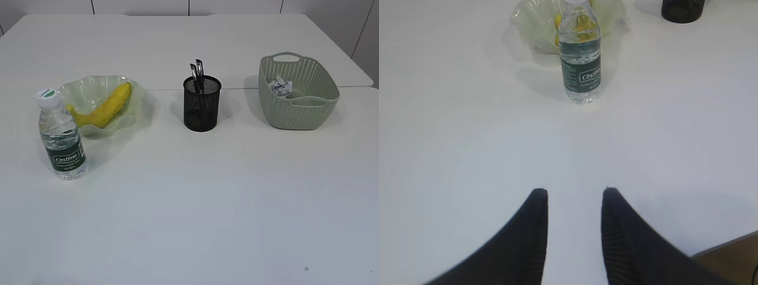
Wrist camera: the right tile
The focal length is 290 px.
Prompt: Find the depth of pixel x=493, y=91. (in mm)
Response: The depth is 479 mm.

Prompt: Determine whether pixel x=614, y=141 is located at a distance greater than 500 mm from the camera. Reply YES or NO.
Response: NO

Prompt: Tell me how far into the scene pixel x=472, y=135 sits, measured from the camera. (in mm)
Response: Roughly 422 mm.

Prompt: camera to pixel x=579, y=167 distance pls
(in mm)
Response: It's 370 mm away.

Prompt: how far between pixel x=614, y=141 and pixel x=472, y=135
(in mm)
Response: Roughly 203 mm in a straight line.

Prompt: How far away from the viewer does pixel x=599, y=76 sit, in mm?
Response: It's 406 mm away.

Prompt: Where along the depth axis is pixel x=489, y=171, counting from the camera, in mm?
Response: Somewhere near 381 mm.

